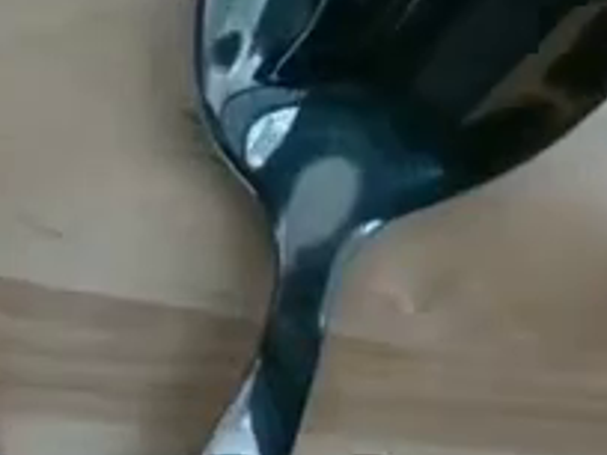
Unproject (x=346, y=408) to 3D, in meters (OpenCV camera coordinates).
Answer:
(0.005, 0.021, 0.112)

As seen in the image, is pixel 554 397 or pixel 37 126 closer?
pixel 37 126

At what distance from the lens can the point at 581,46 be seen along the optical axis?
9.0 cm

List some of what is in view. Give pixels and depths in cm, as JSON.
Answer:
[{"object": "orange-handled spoon", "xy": [275, 382], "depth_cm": 9.9}]

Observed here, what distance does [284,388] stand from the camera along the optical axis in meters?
0.10

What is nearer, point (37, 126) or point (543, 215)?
point (37, 126)

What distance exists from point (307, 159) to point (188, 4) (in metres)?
0.02

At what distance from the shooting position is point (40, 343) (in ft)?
0.31

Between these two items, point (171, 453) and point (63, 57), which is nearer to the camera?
point (63, 57)

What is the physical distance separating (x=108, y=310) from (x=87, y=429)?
1.5 cm

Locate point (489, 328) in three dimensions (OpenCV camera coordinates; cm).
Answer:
(2.0, 1.2, 11.3)

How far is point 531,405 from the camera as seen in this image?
0.395 ft

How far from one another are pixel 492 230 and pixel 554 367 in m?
0.02

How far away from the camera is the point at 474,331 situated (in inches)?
4.45

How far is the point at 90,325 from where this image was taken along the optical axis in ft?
0.32

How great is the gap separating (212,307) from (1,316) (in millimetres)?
22

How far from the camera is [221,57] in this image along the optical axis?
8.4 centimetres

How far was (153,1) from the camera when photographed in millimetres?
85
